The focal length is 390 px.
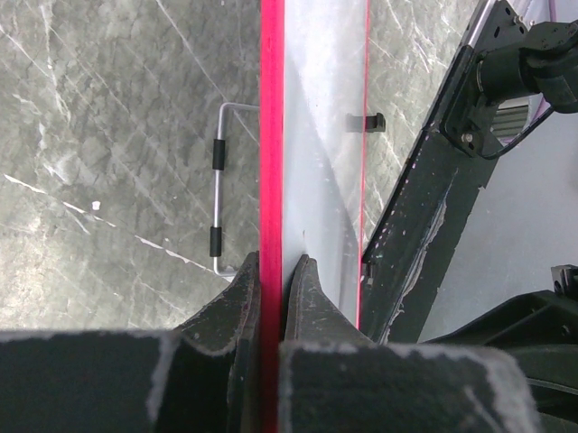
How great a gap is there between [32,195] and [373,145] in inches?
12.46

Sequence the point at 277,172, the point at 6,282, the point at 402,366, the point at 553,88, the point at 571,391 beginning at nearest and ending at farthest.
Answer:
the point at 402,366
the point at 277,172
the point at 571,391
the point at 6,282
the point at 553,88

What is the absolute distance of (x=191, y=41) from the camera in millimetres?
329

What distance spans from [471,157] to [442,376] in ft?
1.647

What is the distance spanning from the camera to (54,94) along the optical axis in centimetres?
28.9

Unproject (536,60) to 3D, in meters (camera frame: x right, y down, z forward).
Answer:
(0.252, -0.158, 0.387)

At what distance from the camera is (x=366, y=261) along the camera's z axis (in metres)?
0.429

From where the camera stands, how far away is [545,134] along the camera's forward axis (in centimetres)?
56.3

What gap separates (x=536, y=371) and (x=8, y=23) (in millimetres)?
380

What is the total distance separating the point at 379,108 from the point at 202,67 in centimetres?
19.4

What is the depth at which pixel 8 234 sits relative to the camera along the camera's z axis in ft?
0.929

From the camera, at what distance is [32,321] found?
0.964 ft

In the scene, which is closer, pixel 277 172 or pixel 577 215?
pixel 277 172

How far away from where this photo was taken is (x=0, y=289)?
11.16 inches

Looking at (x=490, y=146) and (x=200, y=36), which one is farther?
(x=490, y=146)

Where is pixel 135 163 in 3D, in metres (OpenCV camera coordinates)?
(-0.123, -0.043, 0.318)

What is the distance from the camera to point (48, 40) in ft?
0.935

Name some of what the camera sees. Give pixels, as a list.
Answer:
- wire stand (218, 199)
